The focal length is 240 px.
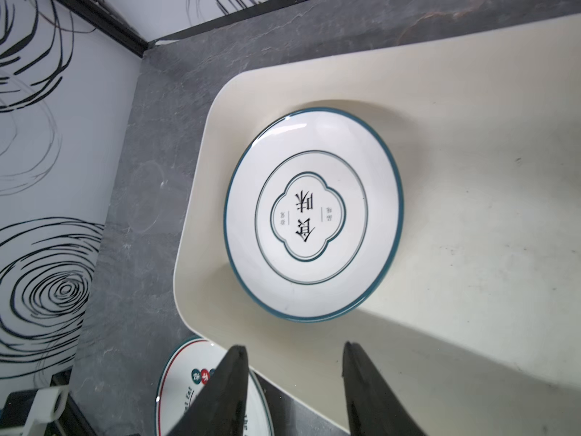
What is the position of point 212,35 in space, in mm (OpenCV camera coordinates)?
(-136, -298, 423)

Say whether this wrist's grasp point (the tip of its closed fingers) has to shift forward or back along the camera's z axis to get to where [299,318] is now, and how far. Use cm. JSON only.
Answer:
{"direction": "forward", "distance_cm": 13.2}

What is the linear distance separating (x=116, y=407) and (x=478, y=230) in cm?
59.3

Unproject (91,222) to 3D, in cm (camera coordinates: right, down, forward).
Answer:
(-46.2, 1.0, 57.3)

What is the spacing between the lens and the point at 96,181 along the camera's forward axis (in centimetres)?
56.7

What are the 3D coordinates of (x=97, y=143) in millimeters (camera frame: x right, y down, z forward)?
(-437, -158, 555)

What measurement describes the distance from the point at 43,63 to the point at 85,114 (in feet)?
0.315

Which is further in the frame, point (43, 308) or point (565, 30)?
point (43, 308)

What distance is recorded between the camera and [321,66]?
21.2 cm

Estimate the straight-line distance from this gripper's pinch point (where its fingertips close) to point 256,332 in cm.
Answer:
18.0

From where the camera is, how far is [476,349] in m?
0.188

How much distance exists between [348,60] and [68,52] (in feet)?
2.003

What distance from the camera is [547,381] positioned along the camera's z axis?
0.167 metres

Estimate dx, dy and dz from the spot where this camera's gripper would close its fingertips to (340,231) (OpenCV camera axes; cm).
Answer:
(4.7, -3.8, 13.7)

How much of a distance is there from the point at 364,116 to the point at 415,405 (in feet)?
0.839

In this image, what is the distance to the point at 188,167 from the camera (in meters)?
0.410

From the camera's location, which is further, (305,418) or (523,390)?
(305,418)

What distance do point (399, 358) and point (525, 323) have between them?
9.6 centimetres

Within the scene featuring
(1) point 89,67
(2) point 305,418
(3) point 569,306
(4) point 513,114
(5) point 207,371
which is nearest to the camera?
(3) point 569,306

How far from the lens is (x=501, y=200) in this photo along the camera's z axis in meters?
0.191

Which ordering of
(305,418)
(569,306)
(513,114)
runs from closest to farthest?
(569,306), (513,114), (305,418)

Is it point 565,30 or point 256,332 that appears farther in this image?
point 256,332

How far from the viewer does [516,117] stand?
19.2 centimetres

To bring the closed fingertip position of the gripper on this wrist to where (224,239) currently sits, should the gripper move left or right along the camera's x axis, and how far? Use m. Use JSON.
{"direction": "left", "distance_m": 0.077}

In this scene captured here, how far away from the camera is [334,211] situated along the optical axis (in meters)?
0.237

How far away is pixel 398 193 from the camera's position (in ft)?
0.636

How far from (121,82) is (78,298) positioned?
1.592 feet
